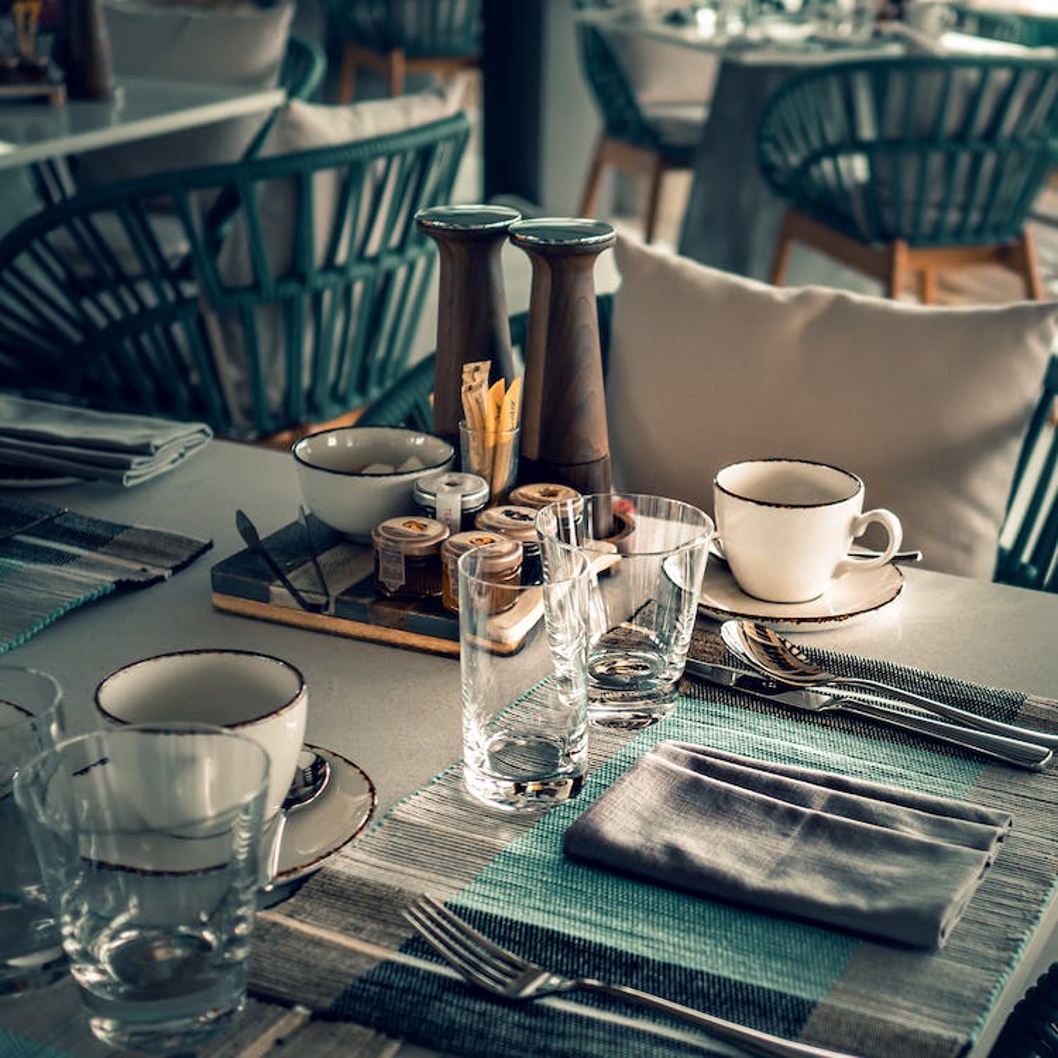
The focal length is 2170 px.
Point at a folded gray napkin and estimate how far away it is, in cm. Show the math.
Pixel: (793, 840)
Opposite edges: (581, 814), (983, 869)
Size in pixels = sqrt((983 - 581)^2 + (869 - 814)^2) = 406 px
Physical size ≈ 19.3 cm
Distance from the camera = focal length * physical size / size in pixels = 2170 * 19.3 / 406 = 103.2 cm
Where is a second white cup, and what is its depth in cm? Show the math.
Pixel: (217, 701)
Opposite edges: (107, 676), (302, 724)
Size in pixels = sqrt((302 - 107)^2 + (724 - 676)^2) = 201 px
Physical size ≈ 9.6 cm
Distance from the camera = focal length * physical size / size in pixels = 2170 * 9.6 / 201 = 103.6 cm
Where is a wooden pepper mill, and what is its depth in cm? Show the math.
Pixel: (564, 356)
Opposite edges: (556, 217), (596, 528)
Size in pixels = sqrt((596 - 556)^2 + (528 - 217)^2) = 314 px
Physical size ≈ 19.3 cm
Distance from the camera = focal length * physical size / size in pixels = 2170 * 19.3 / 314 = 133.4 cm
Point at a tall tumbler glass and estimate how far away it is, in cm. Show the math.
Pixel: (524, 679)
Opposite edges: (504, 543), (526, 806)
Size in pixels = sqrt((526 - 504)^2 + (806 - 543)^2) = 264 px
Physical size ≈ 13.2 cm
Distance from the camera = focal length * physical size / size in pixels = 2170 * 13.2 / 264 = 108.5 cm
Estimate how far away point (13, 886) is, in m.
0.973
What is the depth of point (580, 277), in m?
1.329
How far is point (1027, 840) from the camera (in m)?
1.060
